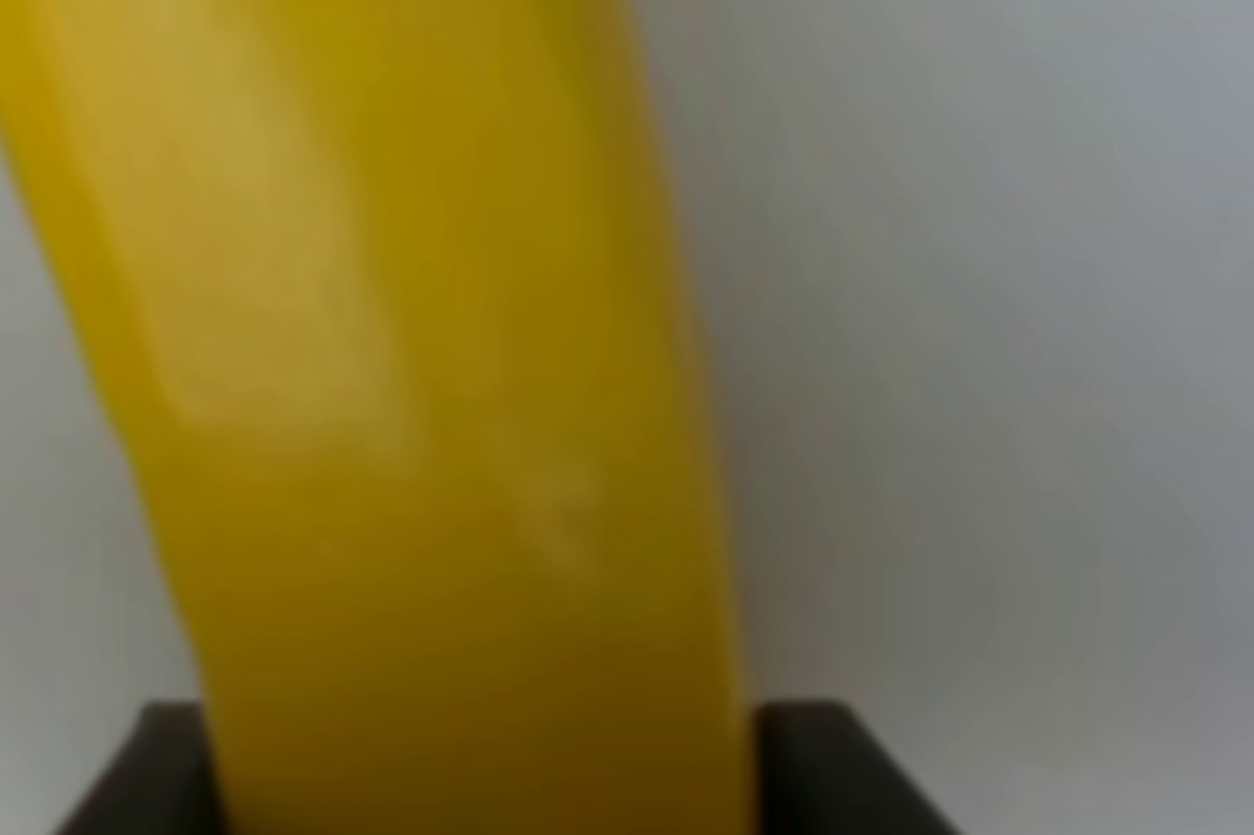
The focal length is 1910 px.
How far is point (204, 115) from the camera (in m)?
0.09
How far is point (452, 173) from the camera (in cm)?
8.6
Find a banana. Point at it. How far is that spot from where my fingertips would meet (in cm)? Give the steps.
Where the fingertips would meet: pixel (518, 813), depth ~ 12.0 cm
Banana: pixel (353, 277), depth ~ 8.7 cm
Forward = object depth - fingertip depth = 8.7 - 12.0 = -3.3 cm
Right of the fingertips ~ -0.9 cm
Down from the fingertips ~ -3.3 cm
Straight-line distance = sqrt(forward**2 + right**2 + down**2) = sqrt((-3.3)**2 + (-0.9)**2 + (-3.3)**2) = 4.8 cm
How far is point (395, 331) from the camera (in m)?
0.09
